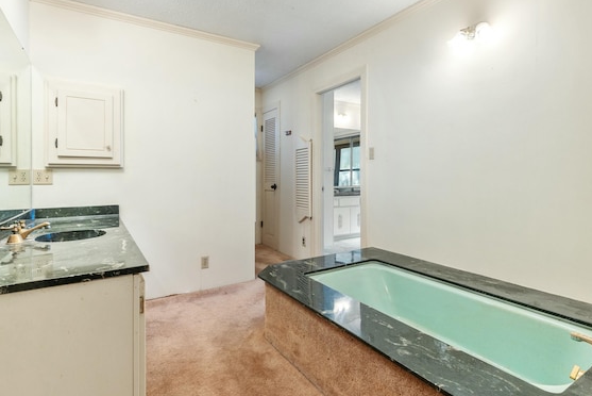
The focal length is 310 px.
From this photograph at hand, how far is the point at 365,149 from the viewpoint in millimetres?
2914

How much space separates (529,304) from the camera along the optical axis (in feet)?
4.73

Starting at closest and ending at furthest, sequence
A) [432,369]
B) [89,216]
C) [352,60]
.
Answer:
[432,369]
[89,216]
[352,60]

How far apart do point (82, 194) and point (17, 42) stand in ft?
3.48

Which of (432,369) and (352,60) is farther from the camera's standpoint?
(352,60)

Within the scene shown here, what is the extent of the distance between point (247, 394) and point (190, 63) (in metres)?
2.65

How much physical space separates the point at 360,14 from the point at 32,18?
96.6 inches

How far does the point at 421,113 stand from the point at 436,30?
0.60 metres

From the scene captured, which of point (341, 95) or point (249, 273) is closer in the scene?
point (249, 273)

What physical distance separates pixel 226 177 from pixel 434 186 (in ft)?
6.15

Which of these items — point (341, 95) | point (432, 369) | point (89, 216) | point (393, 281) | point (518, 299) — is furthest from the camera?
point (341, 95)

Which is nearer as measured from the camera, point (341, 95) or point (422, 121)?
point (422, 121)

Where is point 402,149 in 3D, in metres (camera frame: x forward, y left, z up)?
(2.57, -0.89, 0.41)

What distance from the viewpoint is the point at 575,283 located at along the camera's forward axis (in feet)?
5.34

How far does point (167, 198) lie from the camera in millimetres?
2776

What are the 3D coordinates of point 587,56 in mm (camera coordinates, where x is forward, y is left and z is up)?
(1552, -1503, 726)

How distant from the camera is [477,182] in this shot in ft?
6.78

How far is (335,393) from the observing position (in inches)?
55.3

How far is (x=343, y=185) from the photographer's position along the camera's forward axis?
20.6ft

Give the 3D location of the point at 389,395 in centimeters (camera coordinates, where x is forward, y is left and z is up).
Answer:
(113, -34, -72)

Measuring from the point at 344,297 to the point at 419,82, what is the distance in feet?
5.88

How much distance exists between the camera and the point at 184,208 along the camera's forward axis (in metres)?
2.86

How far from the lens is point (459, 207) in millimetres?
2179
